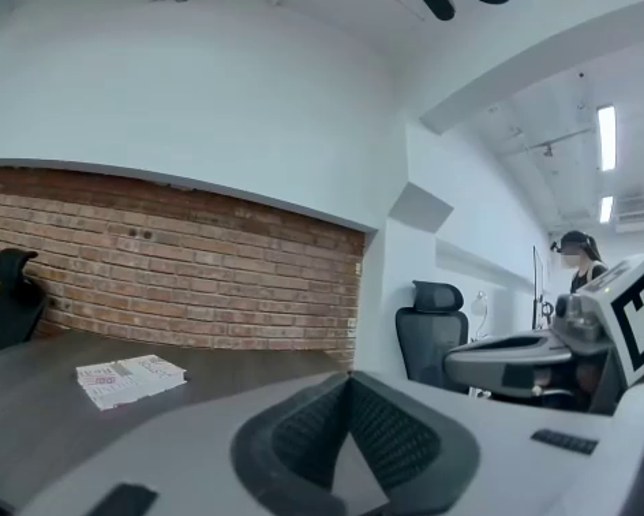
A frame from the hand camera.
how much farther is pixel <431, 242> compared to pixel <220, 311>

Approx. 306 mm

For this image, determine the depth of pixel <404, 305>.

Approx. 971 mm

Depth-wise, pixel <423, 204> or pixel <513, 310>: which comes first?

Pixel <423, 204>

